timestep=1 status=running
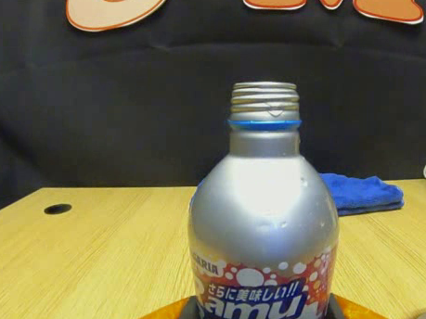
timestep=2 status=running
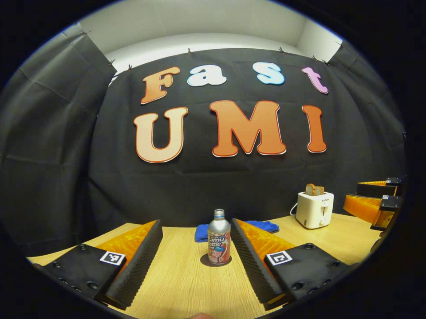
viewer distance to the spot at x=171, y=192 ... 61.8 cm.
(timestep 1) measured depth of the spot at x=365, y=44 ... 46.4 cm.
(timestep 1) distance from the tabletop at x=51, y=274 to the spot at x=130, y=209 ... 22.0 cm.
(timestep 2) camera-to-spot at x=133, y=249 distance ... 7.3 cm.
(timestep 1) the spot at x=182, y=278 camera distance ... 27.3 cm.
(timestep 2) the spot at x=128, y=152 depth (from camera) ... 65.4 cm.
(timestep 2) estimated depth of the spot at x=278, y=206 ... 64.8 cm.
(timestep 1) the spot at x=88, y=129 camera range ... 58.5 cm.
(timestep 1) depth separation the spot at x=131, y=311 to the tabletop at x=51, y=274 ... 5.3 cm.
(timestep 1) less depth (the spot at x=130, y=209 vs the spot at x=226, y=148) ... The spot at x=130, y=209.
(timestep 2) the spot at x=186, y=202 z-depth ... 61.7 cm.
